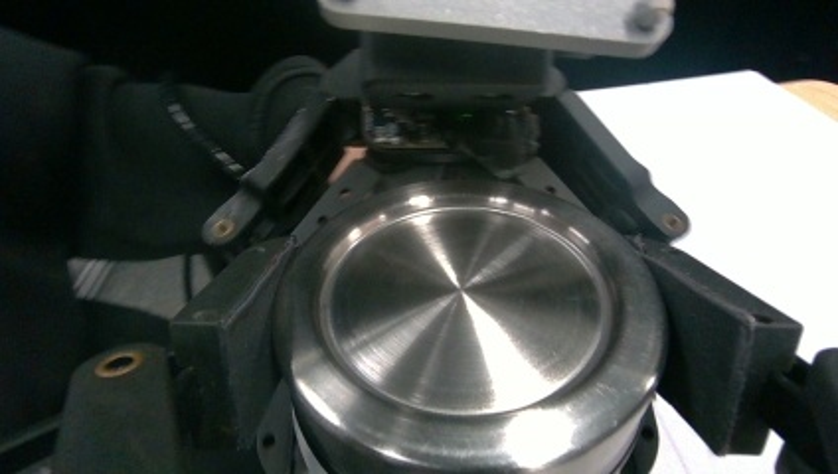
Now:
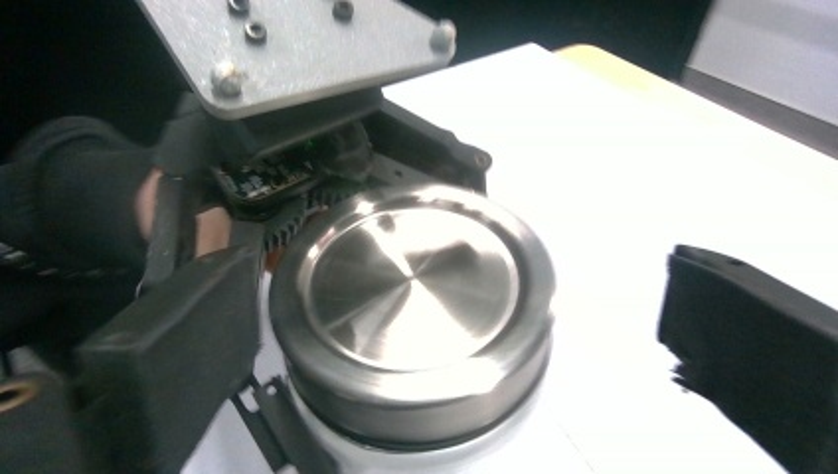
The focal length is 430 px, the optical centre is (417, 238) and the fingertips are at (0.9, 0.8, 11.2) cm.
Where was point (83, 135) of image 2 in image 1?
[310, 73]
